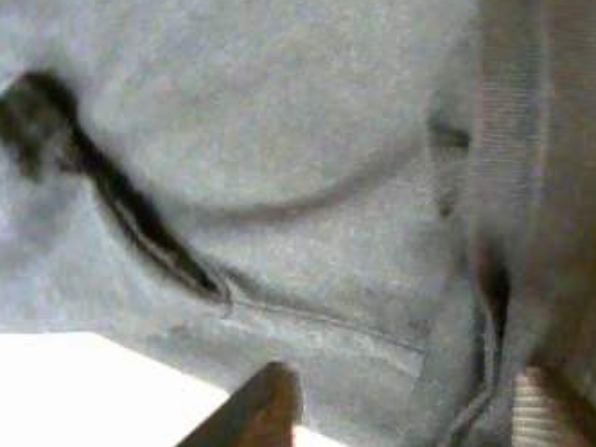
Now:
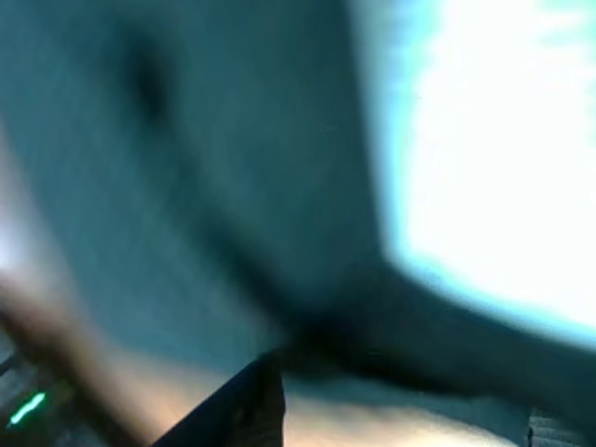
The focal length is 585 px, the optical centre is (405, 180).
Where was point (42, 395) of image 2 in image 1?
out of view
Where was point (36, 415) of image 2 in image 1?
out of view
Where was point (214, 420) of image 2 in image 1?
on the gripper
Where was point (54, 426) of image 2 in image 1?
out of view
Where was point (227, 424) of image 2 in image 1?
on the gripper
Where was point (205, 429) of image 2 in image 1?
on the gripper
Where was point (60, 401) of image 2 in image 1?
out of view
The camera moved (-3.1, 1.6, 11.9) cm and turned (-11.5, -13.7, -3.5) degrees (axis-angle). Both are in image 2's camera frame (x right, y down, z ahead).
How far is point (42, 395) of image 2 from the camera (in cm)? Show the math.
Same point in image 1: out of view, so can't triangulate
Estimated depth ≈ 38.4 cm
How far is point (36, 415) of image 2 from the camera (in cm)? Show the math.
Same point in image 1: out of view, so can't triangulate
Estimated depth ≈ 38.0 cm
